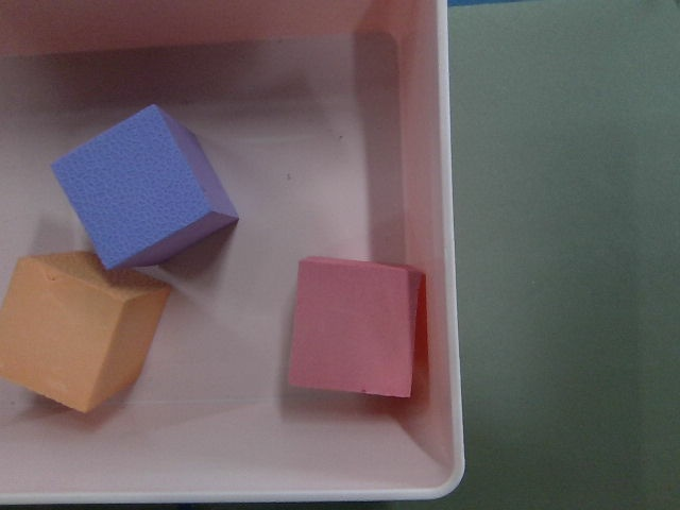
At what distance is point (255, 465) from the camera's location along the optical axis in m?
0.23

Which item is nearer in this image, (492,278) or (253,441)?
(253,441)

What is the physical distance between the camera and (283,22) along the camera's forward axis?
0.28 metres

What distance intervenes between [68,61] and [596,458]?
40.7 centimetres

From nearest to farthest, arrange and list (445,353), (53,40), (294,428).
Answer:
(445,353) → (294,428) → (53,40)

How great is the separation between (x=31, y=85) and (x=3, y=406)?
204mm

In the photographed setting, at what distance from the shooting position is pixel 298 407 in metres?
0.29

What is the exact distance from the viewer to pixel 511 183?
297 millimetres

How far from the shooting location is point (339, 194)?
0.30m

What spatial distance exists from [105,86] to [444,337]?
255 mm

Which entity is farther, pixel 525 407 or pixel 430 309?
pixel 525 407

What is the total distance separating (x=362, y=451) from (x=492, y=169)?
0.18m

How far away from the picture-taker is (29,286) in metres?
0.25

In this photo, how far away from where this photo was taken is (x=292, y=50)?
29.9 centimetres

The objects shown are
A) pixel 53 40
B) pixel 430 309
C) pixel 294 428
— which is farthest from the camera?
pixel 53 40

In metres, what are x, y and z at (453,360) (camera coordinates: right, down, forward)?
(0.045, 0.043, 0.198)

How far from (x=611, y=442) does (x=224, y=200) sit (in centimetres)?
27.3

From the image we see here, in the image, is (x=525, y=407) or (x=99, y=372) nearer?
(x=99, y=372)

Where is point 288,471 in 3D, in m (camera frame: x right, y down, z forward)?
(-0.024, 0.098, 0.221)

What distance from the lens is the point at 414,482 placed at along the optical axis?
7.96 inches

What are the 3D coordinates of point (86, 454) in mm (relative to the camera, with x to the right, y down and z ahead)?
(-128, 101, 247)

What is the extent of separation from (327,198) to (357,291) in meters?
0.08

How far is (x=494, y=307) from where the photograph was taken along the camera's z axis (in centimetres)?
29.9
